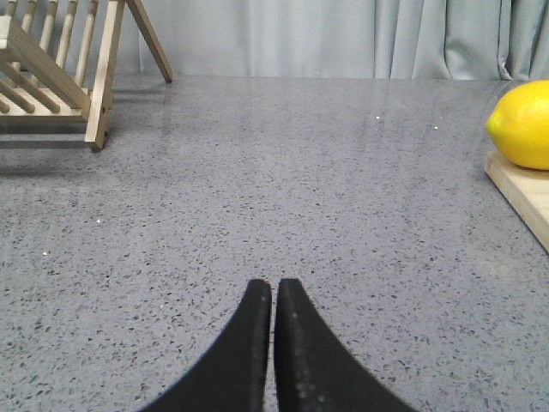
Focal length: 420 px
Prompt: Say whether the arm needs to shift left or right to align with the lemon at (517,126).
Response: right

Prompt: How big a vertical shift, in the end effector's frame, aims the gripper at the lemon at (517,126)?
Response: up by 0.9 cm

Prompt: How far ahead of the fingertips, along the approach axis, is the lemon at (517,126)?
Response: 19.1 cm

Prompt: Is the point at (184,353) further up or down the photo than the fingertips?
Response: down

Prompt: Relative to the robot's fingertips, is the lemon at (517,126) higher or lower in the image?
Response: higher

